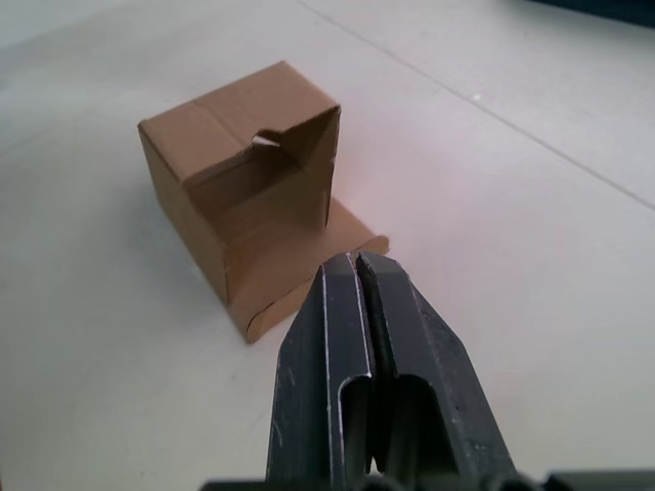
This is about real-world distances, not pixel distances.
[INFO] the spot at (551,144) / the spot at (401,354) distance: 28 cm
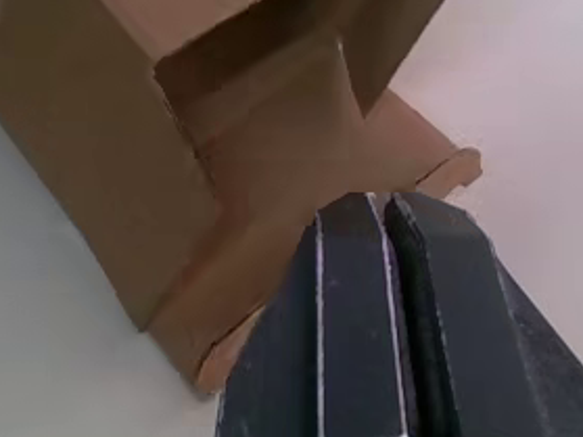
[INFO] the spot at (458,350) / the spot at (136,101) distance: 14 cm
